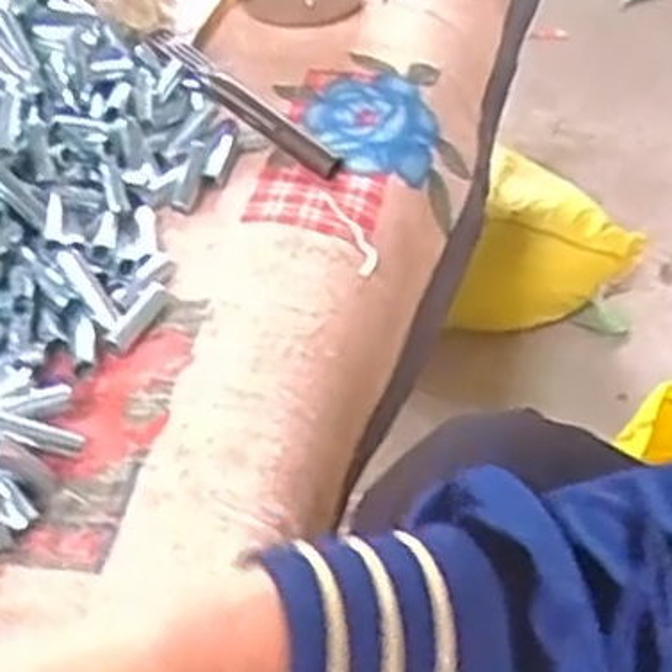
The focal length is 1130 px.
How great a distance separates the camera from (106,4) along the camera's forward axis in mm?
701

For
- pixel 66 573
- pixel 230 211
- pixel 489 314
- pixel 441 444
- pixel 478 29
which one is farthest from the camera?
pixel 489 314

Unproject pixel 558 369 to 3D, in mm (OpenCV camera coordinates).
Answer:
(248, 37, 1273)

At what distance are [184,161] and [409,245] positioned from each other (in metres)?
0.14

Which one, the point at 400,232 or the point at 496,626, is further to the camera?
the point at 400,232

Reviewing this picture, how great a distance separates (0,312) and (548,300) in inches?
36.66

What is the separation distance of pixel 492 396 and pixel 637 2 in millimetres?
1199

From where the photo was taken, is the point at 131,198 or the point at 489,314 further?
the point at 489,314

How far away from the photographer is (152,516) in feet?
1.45

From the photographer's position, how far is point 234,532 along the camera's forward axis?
43.8 centimetres

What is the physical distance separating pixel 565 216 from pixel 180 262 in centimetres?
82.0

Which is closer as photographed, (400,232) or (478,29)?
(400,232)

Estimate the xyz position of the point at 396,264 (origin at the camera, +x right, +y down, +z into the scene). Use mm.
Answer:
(33, -39, 622)

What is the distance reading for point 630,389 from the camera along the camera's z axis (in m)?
1.26

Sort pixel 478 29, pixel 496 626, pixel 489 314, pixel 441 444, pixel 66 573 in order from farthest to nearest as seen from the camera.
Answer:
pixel 489 314 > pixel 478 29 > pixel 441 444 > pixel 66 573 > pixel 496 626

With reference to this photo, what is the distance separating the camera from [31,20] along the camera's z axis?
63.2cm

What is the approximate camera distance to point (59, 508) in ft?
1.47

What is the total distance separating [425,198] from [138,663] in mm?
448

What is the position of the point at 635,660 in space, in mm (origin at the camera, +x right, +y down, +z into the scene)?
(81, 88, 315)

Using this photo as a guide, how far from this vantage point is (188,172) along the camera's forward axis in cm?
62.5

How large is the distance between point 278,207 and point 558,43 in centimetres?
148.7

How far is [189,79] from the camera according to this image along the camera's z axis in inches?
26.63

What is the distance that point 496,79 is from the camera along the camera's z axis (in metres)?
0.83
